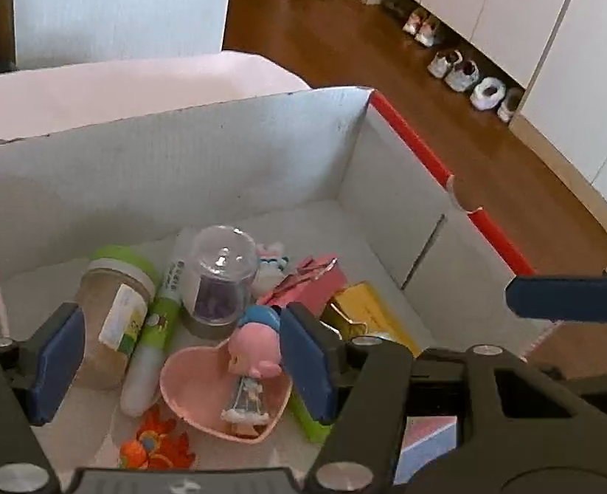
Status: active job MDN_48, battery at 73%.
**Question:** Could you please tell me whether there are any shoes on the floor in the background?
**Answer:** Yes, there are.

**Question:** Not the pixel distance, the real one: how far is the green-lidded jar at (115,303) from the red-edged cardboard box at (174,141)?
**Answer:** 10.4 centimeters

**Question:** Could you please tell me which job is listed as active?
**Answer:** The active job is MDN_48.

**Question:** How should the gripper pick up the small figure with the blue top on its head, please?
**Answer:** Grip it gently around its pink head and lift it straight up, so the dish beneath it isn't tipped.

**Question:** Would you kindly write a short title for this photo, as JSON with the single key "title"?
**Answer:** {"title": "Gripper Over a Box of Small Items"}

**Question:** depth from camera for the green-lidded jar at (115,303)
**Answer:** 28.9 centimeters

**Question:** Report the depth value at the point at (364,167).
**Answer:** 40.3 centimeters

